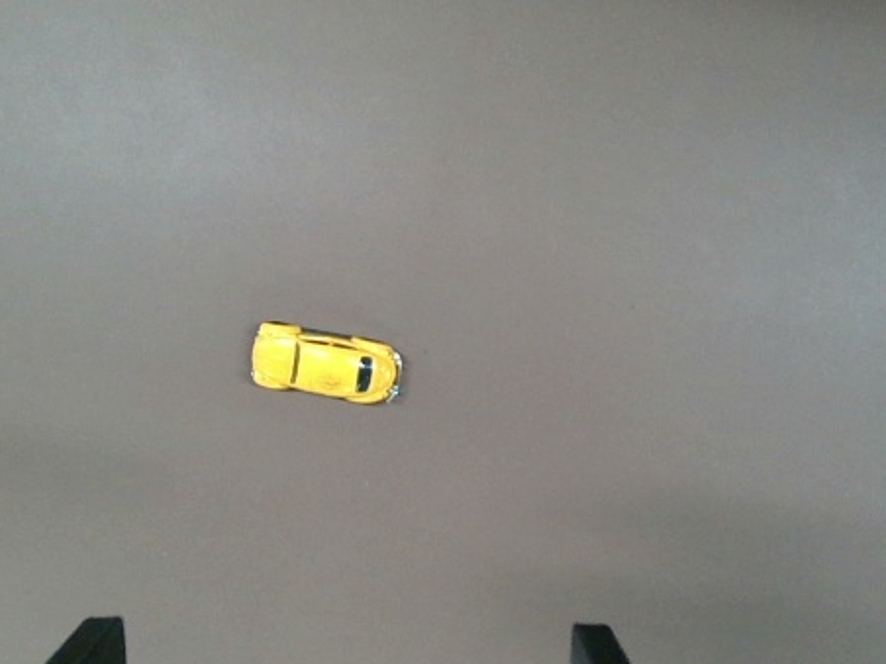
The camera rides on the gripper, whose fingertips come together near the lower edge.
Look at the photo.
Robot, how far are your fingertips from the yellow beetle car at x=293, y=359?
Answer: around 387 mm
